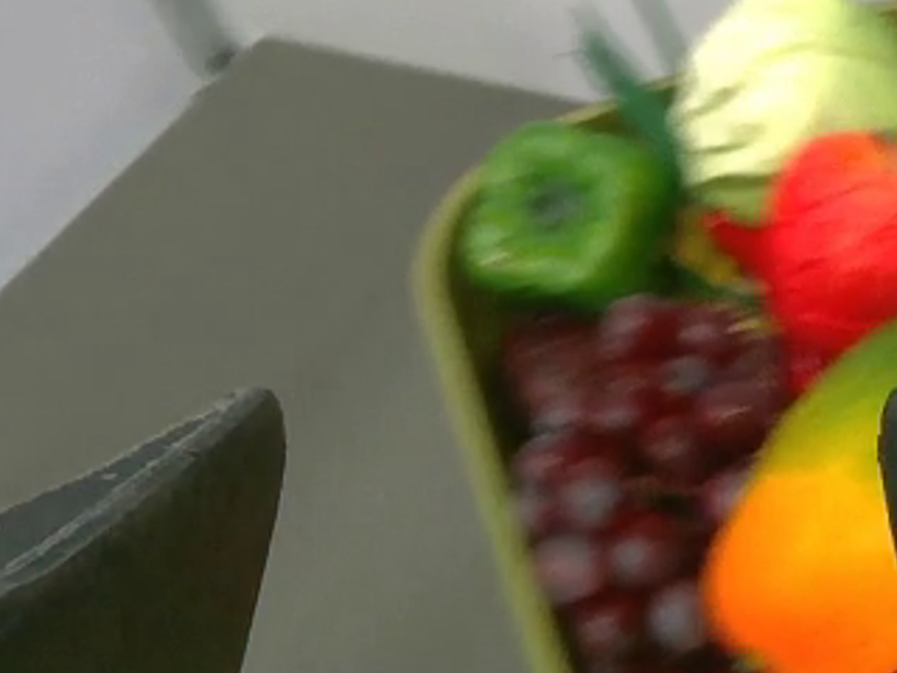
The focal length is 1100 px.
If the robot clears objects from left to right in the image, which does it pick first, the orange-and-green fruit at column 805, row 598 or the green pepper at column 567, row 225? the green pepper
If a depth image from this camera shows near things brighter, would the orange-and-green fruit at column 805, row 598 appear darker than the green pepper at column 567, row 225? no
